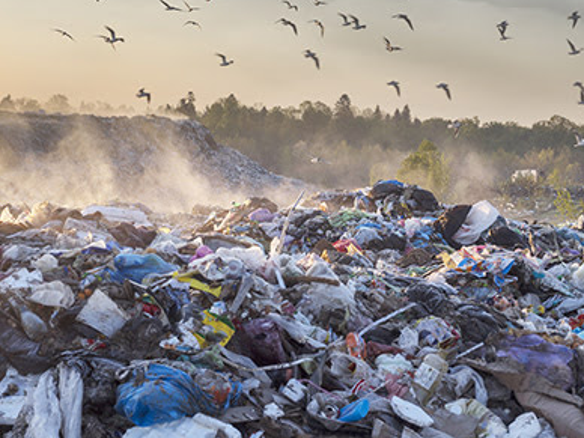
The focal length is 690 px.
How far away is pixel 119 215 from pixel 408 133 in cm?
4368

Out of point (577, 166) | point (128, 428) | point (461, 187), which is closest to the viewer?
point (128, 428)

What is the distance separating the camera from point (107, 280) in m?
4.43

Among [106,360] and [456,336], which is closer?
[106,360]

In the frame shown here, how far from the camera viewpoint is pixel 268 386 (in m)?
3.94

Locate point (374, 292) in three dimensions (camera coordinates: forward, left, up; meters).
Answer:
(5.35, -0.64, -0.57)

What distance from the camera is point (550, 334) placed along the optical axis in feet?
15.8

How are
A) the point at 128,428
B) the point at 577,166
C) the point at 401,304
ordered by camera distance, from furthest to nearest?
the point at 577,166, the point at 401,304, the point at 128,428

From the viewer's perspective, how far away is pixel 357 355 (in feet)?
14.2

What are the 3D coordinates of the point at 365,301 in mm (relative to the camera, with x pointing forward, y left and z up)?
(5235, -559, -630)

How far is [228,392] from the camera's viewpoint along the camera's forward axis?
3.60 m

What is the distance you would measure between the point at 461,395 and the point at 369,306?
1258mm

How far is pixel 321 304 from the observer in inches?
190

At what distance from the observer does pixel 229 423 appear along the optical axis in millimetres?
3512

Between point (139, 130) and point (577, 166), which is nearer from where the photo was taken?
point (139, 130)

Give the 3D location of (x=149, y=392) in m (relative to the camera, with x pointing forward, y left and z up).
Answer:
(3.43, 0.70, -0.85)

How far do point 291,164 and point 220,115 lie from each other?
26.9ft

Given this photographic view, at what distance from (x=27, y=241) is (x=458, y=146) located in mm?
43066

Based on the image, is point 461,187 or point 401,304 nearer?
point 401,304

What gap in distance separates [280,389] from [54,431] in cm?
123

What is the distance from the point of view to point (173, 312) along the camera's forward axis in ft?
14.2

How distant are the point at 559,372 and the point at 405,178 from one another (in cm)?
1926

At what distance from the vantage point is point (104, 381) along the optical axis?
11.8 feet
